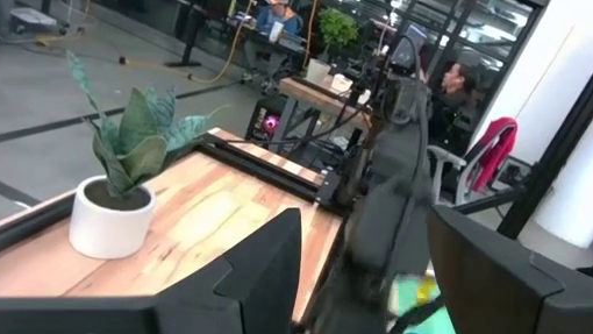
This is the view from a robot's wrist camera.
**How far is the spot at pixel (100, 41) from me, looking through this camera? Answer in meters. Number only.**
4.33

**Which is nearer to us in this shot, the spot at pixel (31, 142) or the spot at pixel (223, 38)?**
spot at pixel (31, 142)

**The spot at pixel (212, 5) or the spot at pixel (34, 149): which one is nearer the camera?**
spot at pixel (34, 149)

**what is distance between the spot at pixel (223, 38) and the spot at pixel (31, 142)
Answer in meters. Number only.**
2.69

